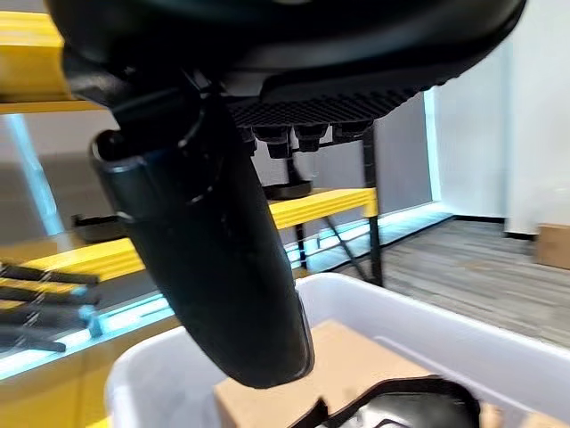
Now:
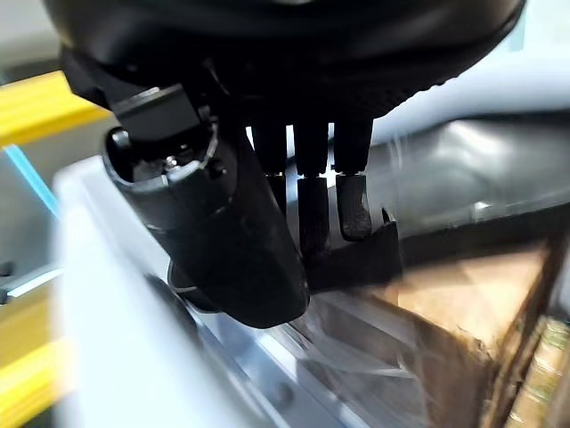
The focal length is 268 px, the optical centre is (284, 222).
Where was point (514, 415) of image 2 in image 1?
out of view
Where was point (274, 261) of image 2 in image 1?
on the gripper
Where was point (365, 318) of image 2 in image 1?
out of view
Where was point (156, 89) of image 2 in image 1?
moved
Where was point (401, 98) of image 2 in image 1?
on the gripper
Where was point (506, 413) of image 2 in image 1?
out of view
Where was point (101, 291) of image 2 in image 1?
out of view
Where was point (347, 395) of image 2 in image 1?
out of view
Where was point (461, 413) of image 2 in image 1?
out of view
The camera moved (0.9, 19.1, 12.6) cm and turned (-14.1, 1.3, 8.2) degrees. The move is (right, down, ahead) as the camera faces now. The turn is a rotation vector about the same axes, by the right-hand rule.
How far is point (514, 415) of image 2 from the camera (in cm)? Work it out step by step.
Same point in image 1: out of view, so can't triangulate
Estimated depth: about 12.0 cm
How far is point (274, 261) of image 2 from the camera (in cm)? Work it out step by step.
Same point in image 1: it moves with the camera, so can't triangulate
Estimated depth: about 6.8 cm
